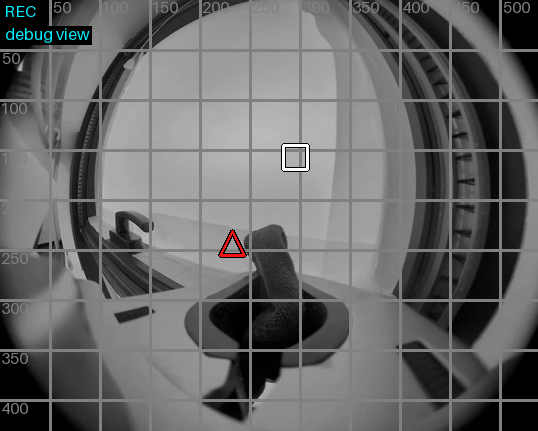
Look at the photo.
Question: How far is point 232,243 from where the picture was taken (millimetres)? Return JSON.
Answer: {"result_mm": 125}

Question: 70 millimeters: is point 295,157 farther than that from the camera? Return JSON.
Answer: {"result": true}

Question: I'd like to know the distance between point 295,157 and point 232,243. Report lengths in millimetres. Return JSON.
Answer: {"result_mm": 103}

